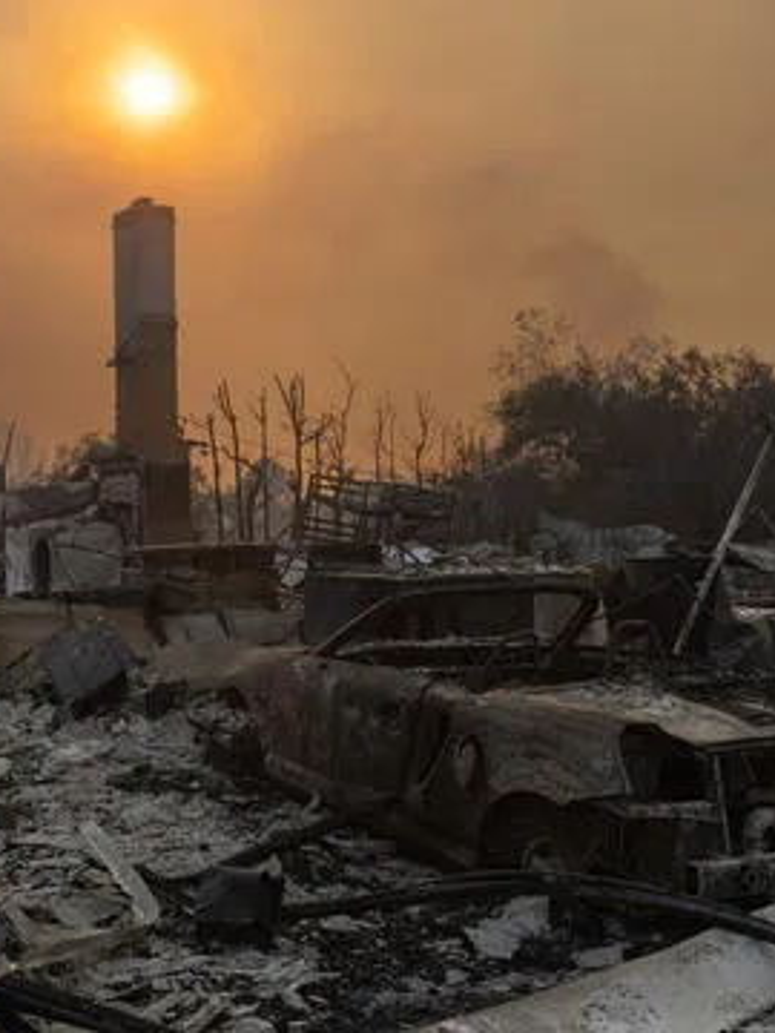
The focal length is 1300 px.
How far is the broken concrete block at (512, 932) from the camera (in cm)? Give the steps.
Opposite edges: (473, 950), (549, 905)
True size: about 39.3 cm
Size in pixels = sqrt((549 - 473)^2 + (950 - 905)^2) = 88 px
Distance from the camera = focal length * true size / size in pixels = 1300 * 39.3 / 88 = 580.6 cm
